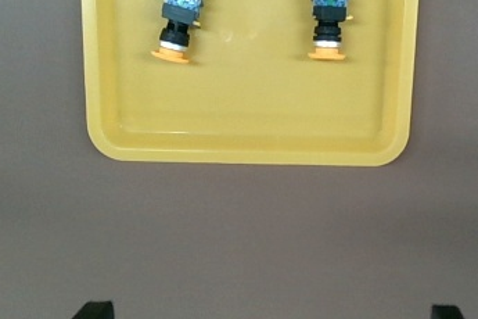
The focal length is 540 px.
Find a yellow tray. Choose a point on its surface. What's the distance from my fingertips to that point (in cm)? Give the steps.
Where the fingertips would meet: at (278, 316), depth: about 16.4 cm
Yellow tray: at (250, 101), depth: about 58.2 cm
Forward = object depth - fingertip depth = 58.2 - 16.4 = 41.8 cm
Right of the fingertips: about -5.8 cm
Down from the fingertips: about -8.1 cm
Total distance = sqrt(forward^2 + right^2 + down^2) = sqrt(41.8^2 + (-5.8)^2 + (-8.1)^2) = 43.0 cm
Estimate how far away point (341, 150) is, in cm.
57.9
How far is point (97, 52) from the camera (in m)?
0.539
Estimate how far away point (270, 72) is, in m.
0.577
